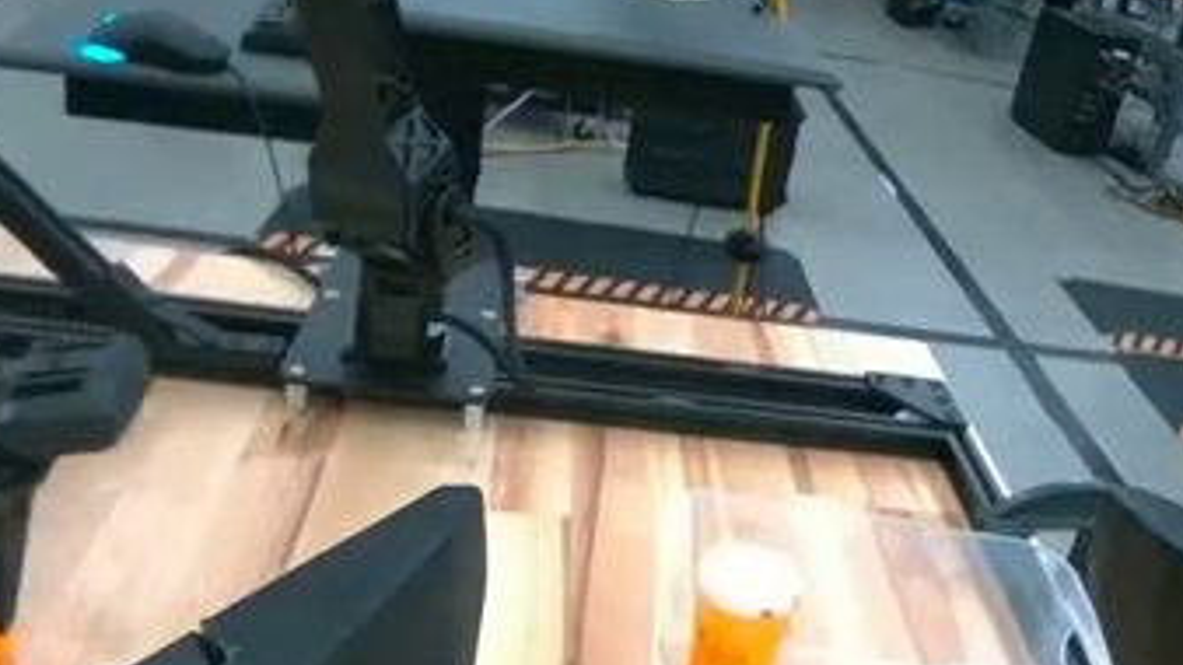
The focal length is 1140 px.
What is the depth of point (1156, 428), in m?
2.722
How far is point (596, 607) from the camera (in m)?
0.572
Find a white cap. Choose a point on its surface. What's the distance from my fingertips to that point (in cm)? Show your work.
Where the fingertips would meet: at (807, 529), depth ~ 10.9 cm
White cap: at (747, 575), depth ~ 50.3 cm
Ahead = object depth - fingertip depth = 50.3 - 10.9 = 39.4 cm
Right of the fingertips ~ 1.2 cm
Down from the fingertips ~ 8.8 cm
Distance = sqrt(ahead**2 + right**2 + down**2) = sqrt(39.4**2 + 1.2**2 + 8.8**2) = 40.4 cm
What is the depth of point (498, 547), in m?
0.600
